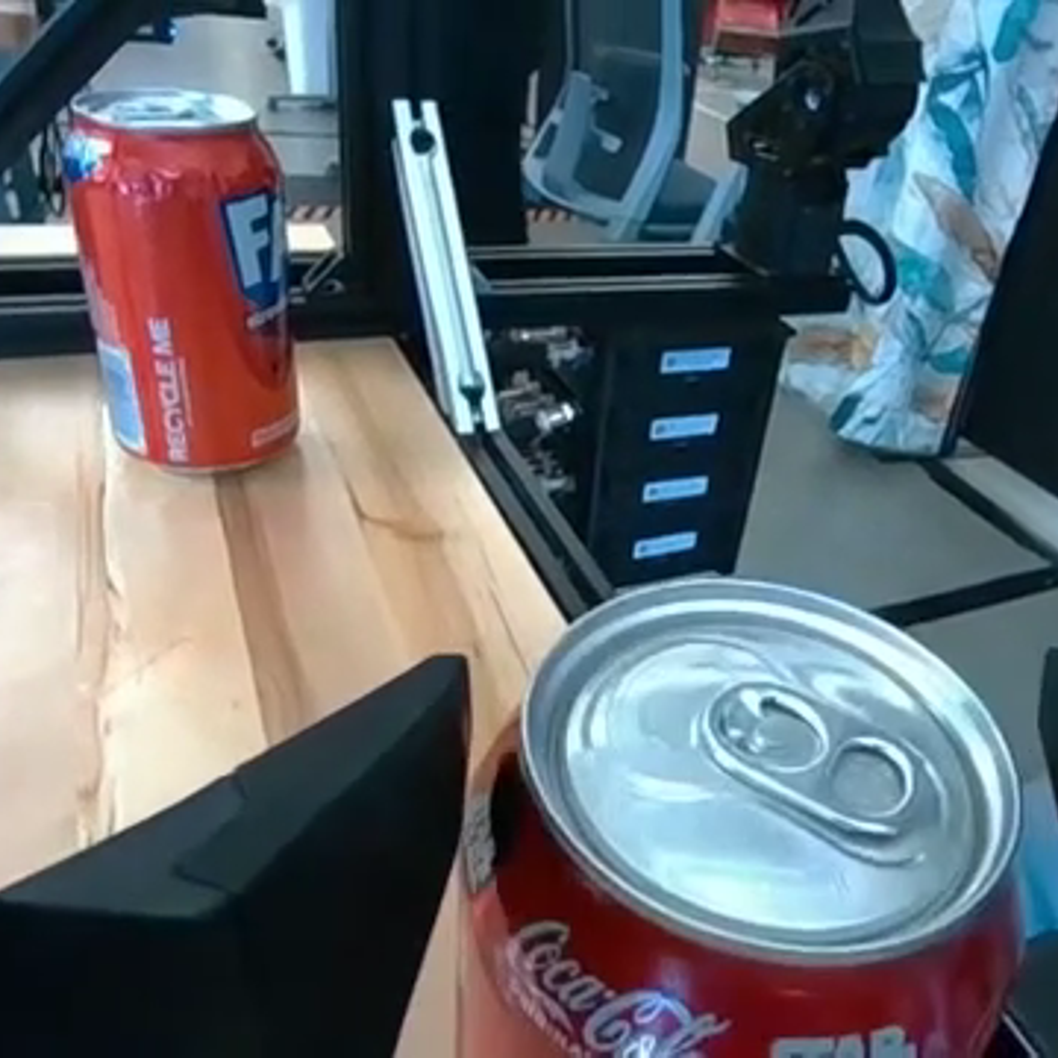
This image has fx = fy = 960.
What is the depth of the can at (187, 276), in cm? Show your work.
True size ≈ 6.3 cm
Edge pixels: (87, 289), (285, 265)
Size in the image = √((285 - 87)² + (289 - 265)²) = 199 px
Distance = focal length · true size / size in the image = 960 · 6.3 / 199 = 30.4 cm
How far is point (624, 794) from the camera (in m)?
0.100
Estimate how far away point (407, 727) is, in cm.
8.4
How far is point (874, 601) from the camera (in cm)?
185.6
